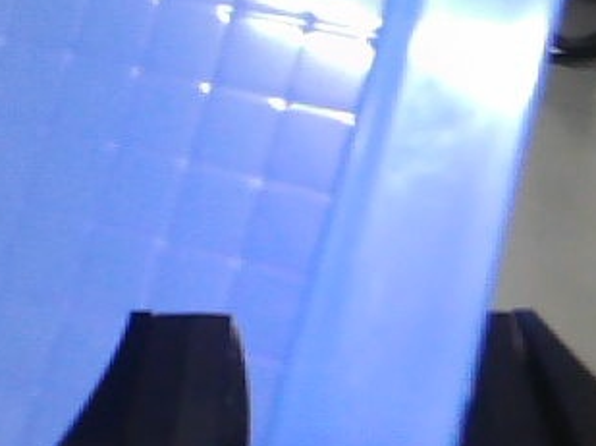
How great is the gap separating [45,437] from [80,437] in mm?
189

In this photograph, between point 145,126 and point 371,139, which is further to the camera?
point 145,126

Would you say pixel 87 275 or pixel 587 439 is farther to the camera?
pixel 87 275

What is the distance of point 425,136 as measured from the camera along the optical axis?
13.6 cm

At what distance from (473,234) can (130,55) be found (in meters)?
0.149

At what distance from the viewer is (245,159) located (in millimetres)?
249

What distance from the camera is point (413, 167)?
0.438ft

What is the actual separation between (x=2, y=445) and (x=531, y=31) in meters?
0.189

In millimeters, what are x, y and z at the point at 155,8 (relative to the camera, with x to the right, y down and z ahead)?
(-38, -57, 252)

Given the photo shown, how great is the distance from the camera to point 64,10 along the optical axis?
26.2cm

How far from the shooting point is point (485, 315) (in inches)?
4.68

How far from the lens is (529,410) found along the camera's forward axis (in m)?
0.094

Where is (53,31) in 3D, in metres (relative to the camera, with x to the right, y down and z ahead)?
(-0.067, -0.053, 0.261)

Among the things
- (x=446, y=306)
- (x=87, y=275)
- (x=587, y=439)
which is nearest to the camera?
(x=587, y=439)

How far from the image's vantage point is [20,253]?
242mm

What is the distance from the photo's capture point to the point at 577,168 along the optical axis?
1.210 m

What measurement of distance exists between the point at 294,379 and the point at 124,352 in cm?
3.1

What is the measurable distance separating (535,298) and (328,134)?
938 millimetres

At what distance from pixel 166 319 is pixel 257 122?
0.500ft

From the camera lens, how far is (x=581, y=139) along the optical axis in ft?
4.013

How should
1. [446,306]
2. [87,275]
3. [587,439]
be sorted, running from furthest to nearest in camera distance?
[87,275] → [446,306] → [587,439]

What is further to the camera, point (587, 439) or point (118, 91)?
point (118, 91)

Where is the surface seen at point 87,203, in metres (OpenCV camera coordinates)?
(-0.052, -0.005, 0.240)
